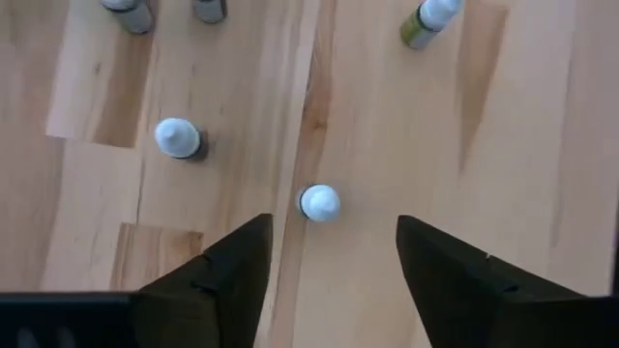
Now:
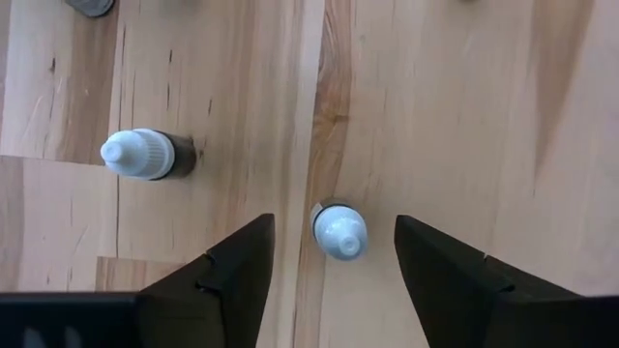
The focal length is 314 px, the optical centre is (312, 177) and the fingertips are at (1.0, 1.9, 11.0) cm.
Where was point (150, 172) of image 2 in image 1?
[184, 151]
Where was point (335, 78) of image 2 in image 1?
[318, 95]
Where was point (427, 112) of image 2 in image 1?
[383, 125]
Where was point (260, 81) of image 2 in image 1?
[262, 93]
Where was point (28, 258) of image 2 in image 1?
[60, 222]
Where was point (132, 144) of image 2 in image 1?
[180, 127]
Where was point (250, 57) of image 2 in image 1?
[255, 74]
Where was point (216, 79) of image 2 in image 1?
[228, 88]
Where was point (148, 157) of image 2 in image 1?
[186, 138]
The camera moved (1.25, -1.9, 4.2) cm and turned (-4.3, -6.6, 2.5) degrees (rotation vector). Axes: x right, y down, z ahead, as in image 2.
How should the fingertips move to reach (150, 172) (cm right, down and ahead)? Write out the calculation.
In image 1: (184, 151)
Lens distortion: small
With the camera's turn undone = (184, 151) rotated by (4.3, 6.6, -2.5) degrees = (222, 133)
Disparity in x = 222 - 150 = 72 px
Pixels from centre = 222 - 312 = -90 px
Depth = (focal length * move right - pixels from centre * move ahead) / disparity = (314 * 1.25 - (-90) * 4.2) / 72 = (392.5 - (-378)) / 72 = 770.5 / 72 = 10.7 cm
Right of the camera = (x - centre x) * depth / focal length = (150 - 312) * 10.7 / 314 = -5.5 cm
Down from the camera = (y - centre y) * depth / focal length = (172 - 177) * 10.7 / 314 = -0.2 cm
From the fingertips = (right, down, depth) - fingertips = (-5.5, -0.2, 10.7) - (1.0, 1.9, 11.0) = (-6.5, -2.1, -0.3) cm
Would the fingertips close on that exact spot? no
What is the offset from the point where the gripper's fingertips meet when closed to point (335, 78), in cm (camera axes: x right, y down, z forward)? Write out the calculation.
In image 1: (318, 95)
Lens distortion: small
With the camera's turn undone = (318, 95) rotated by (4.3, 6.6, -2.5) degrees = (351, 67)
Disparity in x = 351 - 335 = 16 px
Pixels from centre = 351 - 312 = 39 px
Depth = (focal length * move right - pixels from centre * move ahead) / disparity = (314 * 1.25 - 39 * 4.2) / 16 = (392.5 - 163.8) / 16 = 228.7 / 16 = 14.3 cm
Right of the camera = (x - centre x) * depth / focal length = (335 - 312) * 14.3 / 314 = 1.0 cm
Down from the camera = (y - centre y) * depth / focal length = (78 - 177) * 14.3 / 314 = -4.5 cm
From the fingertips = (right, down, depth) - fingertips = (1.0, -4.5, 14.3) - (1.0, 1.9, 11.0) = (0.0, -6.4, 3.3) cm
Would the fingertips close on that exact spot? no
